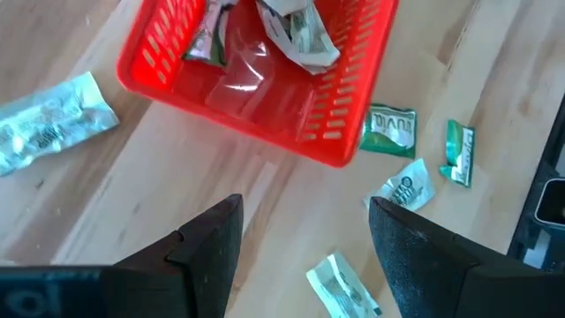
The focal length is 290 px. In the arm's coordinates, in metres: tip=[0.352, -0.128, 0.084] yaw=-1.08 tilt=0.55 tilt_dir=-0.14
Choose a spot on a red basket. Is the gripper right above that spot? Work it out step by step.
Red basket: pixel (298, 109)
Where the gripper would land: (257, 201)
Offset right in the image ≈ 0.027 m
Offset up in the image ≈ 0.061 m
Image right, in the arm's axes = (cos(yaw), sin(yaw)) = (cos(-1.08), sin(-1.08)) = (0.471, -0.882)
Image up, in the arm's axes = (-sin(yaw), cos(yaw)) = (0.882, 0.471)
Move = offset right * image right + offset up * image up = 0.027 * (0.471, -0.882) + 0.061 * (0.882, 0.471) = (0.067, 0.005) m
Target = tip + move = (0.352, -0.128) + (0.067, 0.005) = (0.419, -0.123) m
Length of the move = sqrt(0.067^2 + 0.005^2) = 0.067 m
Lined up (within 0.02 m)? 0.067 >= 0.02, so no
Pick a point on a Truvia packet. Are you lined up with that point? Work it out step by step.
Truvia packet: pixel (56, 117)
Where the gripper would land: (257, 201)
Offset right in the image ≈ -0.113 m
Offset up in the image ≈ 0.047 m
Image right, in the arm's axes = (cos(yaw), sin(yaw)) = (cos(-1.08), sin(-1.08)) = (0.471, -0.882)
Image up, in the arm's axes = (-sin(yaw), cos(yaw)) = (0.882, 0.471)
Move = offset right * image right + offset up * image up = -0.113 * (0.471, -0.882) + 0.047 * (0.882, 0.471) = (-0.012, 0.122) m
Target = tip + move = (0.352, -0.128) + (-0.012, 0.122) = (0.340, -0.006) m
Length of the move = sqrt((-0.012)^2 + 0.122^2) = 0.123 m
Lined up (within 0.02 m)? 0.123 >= 0.02, so no
